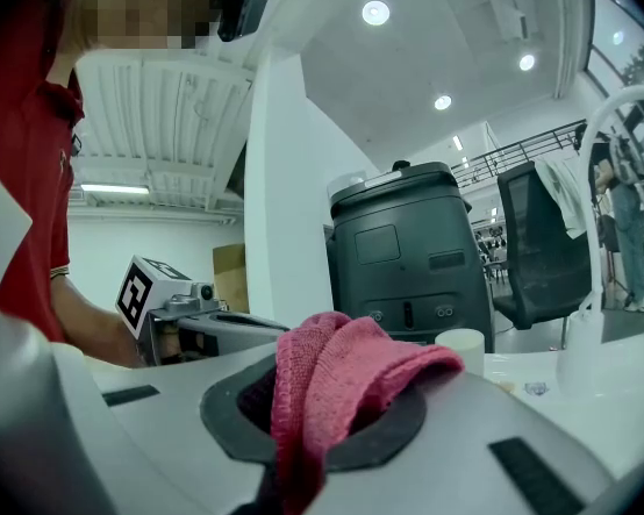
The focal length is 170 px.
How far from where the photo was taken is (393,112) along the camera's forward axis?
3420mm

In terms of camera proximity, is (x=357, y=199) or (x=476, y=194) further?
(x=476, y=194)

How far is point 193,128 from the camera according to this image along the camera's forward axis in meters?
1.557

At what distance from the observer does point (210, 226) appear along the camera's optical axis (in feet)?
11.430

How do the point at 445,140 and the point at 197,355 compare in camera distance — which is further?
the point at 445,140

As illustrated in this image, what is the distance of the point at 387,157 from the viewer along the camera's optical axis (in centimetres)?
500.6

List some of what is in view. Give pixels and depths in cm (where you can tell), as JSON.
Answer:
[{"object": "cloth", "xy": [334, 392]}, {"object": "tall dark grey bin", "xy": [409, 264], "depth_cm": 54.2}, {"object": "white curved faucet", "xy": [588, 177]}]

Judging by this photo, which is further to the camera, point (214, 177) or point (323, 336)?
point (214, 177)

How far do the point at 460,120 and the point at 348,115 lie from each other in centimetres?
326.2

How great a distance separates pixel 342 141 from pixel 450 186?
2699 mm

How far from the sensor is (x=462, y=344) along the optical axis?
0.215 m

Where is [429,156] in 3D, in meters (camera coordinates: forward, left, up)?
(4.369, -3.279, 3.043)

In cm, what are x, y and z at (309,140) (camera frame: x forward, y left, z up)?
(72.4, 5.6, 55.1)

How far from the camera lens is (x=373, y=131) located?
408.6 cm

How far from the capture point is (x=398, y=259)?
56.3cm

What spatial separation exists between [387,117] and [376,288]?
4.987 m

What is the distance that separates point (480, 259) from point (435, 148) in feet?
18.967

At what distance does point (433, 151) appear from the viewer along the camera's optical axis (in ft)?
14.063
